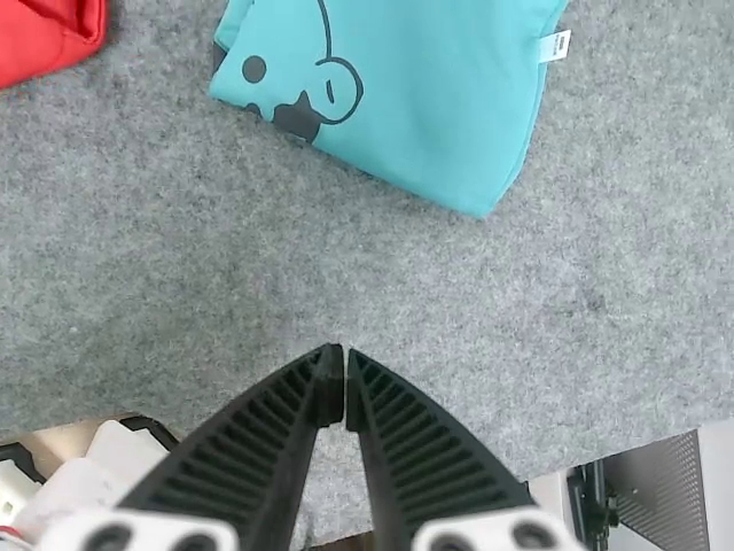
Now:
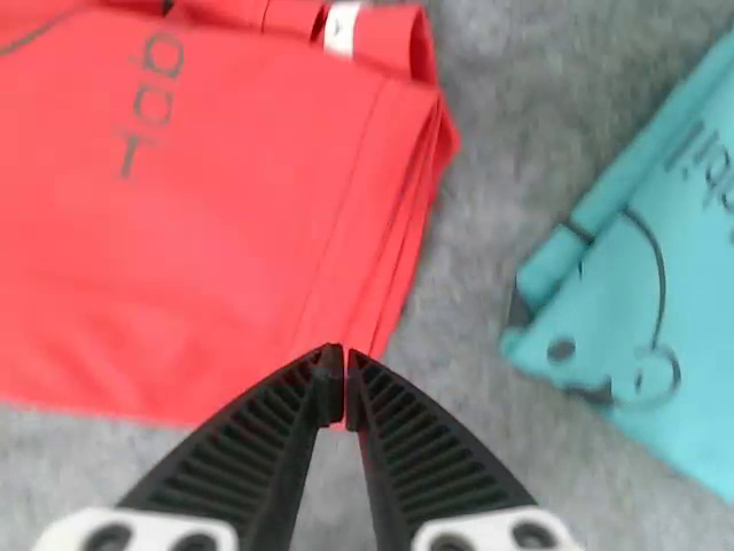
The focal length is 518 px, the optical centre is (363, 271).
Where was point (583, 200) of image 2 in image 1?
out of view
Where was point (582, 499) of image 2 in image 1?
[338, 246]
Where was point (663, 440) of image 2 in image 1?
[371, 151]
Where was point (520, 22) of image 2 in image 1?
out of view
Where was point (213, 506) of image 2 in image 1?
on the gripper
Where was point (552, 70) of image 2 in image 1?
out of view
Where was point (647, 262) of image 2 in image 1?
out of view
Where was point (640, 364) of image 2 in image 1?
[324, 74]
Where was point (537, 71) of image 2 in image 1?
out of view
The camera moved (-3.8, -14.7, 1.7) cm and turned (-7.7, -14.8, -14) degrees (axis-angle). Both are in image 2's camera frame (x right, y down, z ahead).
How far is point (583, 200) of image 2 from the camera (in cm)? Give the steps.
In image 1: out of view, so can't triangulate
Depth ≈ 20.0 cm
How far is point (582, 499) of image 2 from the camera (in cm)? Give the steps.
In image 1: (338, 246)
Lens distortion: small
Corrected for the turn = (338, 246) rotated by (7.7, 14.8, 14) degrees = (489, 185)
Disparity in y = 185 − 499 = -314 px
Pixels from centre = 185 − 271 = -86 px
Depth = (focal length × move down − pixels from centre × move ahead) / disparity = (518 × (-14.7) − (-86) × 1.7) / (-314) = (-7614.6 − (-146.2)) / (-314) = -7468.4 / (-314) = 23.8 cm
